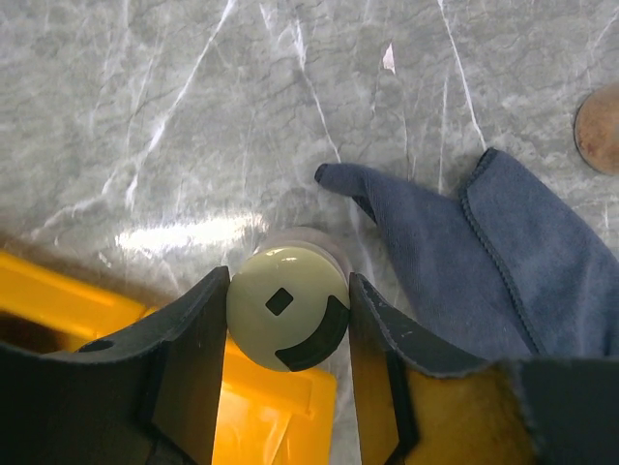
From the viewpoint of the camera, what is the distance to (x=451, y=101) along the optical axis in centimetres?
25.2

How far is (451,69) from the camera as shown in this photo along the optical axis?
251mm

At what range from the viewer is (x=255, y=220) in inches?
9.75

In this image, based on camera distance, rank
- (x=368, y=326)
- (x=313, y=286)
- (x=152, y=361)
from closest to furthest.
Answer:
1. (x=152, y=361)
2. (x=368, y=326)
3. (x=313, y=286)

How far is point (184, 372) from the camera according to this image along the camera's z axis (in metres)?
0.086

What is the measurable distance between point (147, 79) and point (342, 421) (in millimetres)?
260

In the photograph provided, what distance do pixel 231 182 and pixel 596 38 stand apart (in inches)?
10.51

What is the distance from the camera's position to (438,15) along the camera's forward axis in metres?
0.249

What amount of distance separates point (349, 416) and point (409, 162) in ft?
0.580

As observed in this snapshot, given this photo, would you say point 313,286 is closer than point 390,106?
Yes

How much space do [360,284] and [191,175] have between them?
0.158m

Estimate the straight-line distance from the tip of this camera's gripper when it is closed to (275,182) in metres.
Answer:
0.112

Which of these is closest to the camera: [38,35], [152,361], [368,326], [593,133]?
[152,361]

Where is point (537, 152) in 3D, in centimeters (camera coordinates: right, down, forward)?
(15.8, -5.7, 25.8)

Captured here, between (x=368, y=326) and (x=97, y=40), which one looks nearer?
(x=368, y=326)

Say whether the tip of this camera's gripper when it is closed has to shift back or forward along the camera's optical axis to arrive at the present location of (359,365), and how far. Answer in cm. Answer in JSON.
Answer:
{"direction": "back", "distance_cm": 3.5}

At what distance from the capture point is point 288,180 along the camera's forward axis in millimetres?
248

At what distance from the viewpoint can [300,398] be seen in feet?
0.691

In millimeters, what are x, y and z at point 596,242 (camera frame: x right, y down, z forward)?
(194, 5, 252)

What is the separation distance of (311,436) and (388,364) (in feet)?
0.502

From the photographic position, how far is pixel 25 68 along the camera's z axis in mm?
234

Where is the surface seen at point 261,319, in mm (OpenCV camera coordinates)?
(-17, 30, 137)

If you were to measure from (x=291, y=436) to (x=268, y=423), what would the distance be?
0.78 inches

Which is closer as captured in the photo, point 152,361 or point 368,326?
point 152,361

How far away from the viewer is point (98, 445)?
5.7 cm

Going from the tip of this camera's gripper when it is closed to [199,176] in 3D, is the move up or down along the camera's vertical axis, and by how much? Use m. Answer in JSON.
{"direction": "up", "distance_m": 0.055}

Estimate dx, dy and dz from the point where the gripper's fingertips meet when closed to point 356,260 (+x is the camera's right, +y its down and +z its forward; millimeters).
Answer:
(38, -1, 104)
